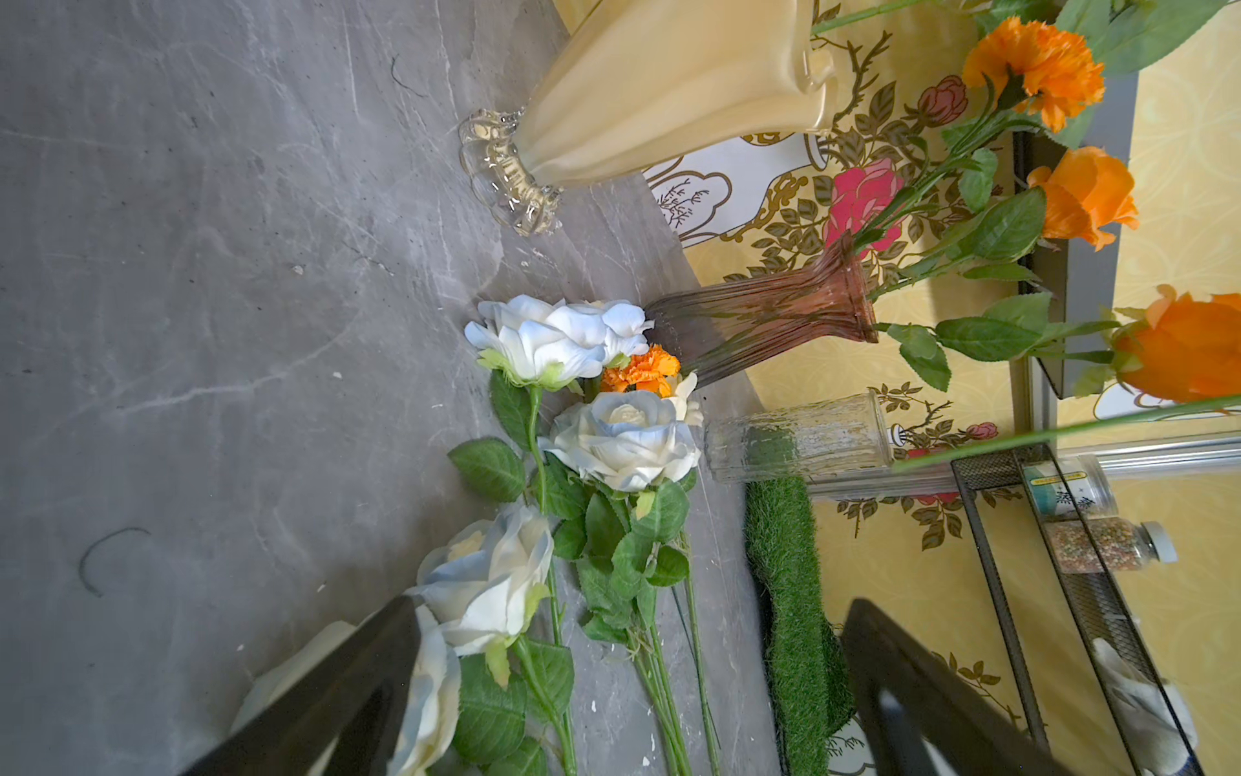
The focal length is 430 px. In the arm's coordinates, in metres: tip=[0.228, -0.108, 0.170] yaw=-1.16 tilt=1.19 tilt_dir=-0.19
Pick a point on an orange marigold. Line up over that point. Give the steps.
Orange marigold: pixel (1036, 52)
Going straight down, the gripper lands at: (303, 600)
Offset right in the image ≈ 0.185 m
Offset up in the image ≈ 0.270 m
Image right, in the arm's axes = (cos(yaw), sin(yaw)) = (cos(-1.16), sin(-1.16)) = (0.399, -0.917)
Image up, in the arm's axes = (-sin(yaw), cos(yaw)) = (0.917, 0.399)
Move = offset right × image right + offset up × image up = 0.185 × (0.399, -0.917) + 0.270 × (0.917, 0.399) = (0.321, -0.062) m
Target = tip + move = (0.228, -0.108) + (0.321, -0.062) = (0.549, -0.170) m
Distance to move = √(0.321² + (-0.062)²) = 0.327 m
Already lined up (within 0.02 m)? 0.327 ≥ 0.02, so no
